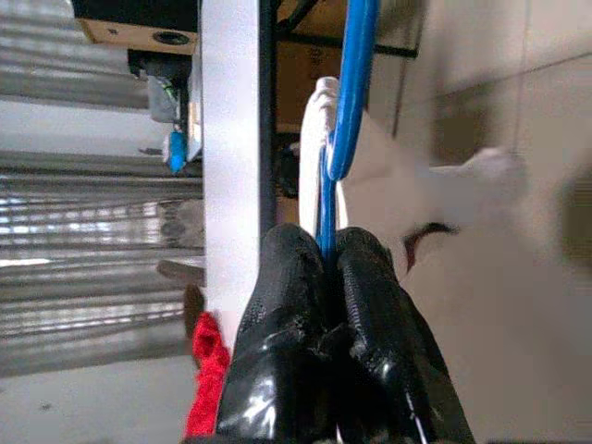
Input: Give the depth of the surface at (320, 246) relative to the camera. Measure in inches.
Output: 3.4
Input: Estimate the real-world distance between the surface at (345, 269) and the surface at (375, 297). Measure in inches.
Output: 0.4
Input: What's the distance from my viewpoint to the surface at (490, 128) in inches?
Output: 37.3
